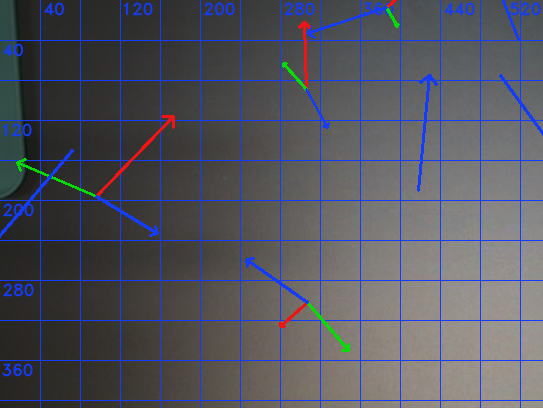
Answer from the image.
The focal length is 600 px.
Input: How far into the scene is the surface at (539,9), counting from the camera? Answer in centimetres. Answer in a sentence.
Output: The distance between the lens and the surface at (539,9) is 53.3 cm.
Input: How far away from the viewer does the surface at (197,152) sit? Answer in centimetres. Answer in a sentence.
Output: The camera's distance to the surface at (197,152) comes out to 58.0 cm.
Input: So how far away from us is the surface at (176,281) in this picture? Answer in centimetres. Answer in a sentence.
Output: From the viewpoint of this photo, the surface at (176,281) is 61.3 cm away.
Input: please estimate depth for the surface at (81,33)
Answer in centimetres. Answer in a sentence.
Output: The surface at (81,33) has a depth from the camera of 55.8 cm.
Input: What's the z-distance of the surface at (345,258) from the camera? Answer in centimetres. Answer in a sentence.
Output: The surface at (345,258) lies at roughly 59.8 cm from the camera.
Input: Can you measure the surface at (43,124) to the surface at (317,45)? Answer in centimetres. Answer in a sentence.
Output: The distance separating the surface at (43,124) and the surface at (317,45) is roughly 27.1 cm.
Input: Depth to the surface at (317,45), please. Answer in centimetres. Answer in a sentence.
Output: The surface at (317,45) sits 55.0 cm from the camera.
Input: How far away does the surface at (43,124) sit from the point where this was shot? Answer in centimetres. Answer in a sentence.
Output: Along the camera's viewing axis, the surface at (43,124) is 58.0 cm out.
